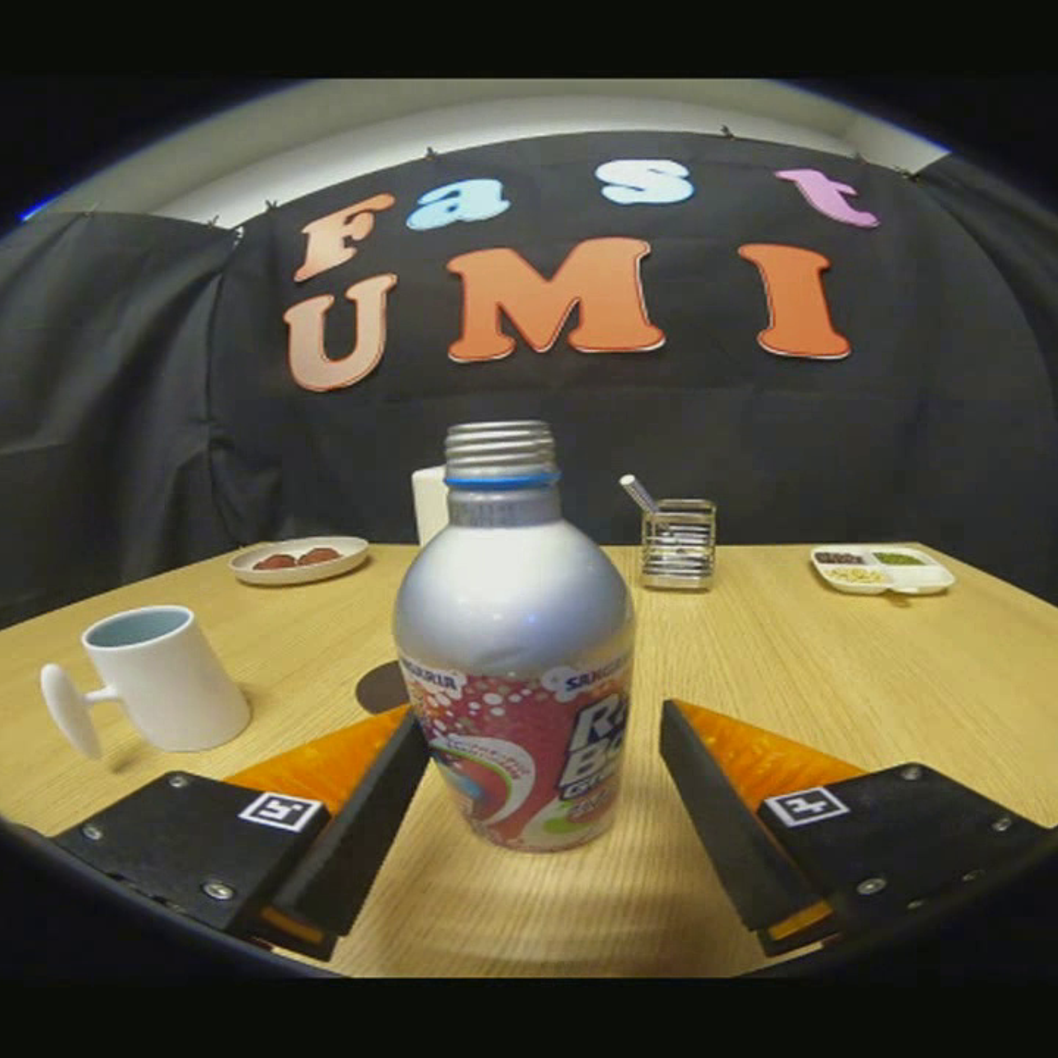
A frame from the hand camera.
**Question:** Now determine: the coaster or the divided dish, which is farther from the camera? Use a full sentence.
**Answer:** From the camera's viewpoint, the farther of the coaster and the divided dish is the divided dish.

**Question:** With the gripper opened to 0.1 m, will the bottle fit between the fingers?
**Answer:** yes

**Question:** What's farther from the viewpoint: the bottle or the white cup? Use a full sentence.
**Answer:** Comparing how far the bottle and the white cup are from the camera, the farther is the white cup.

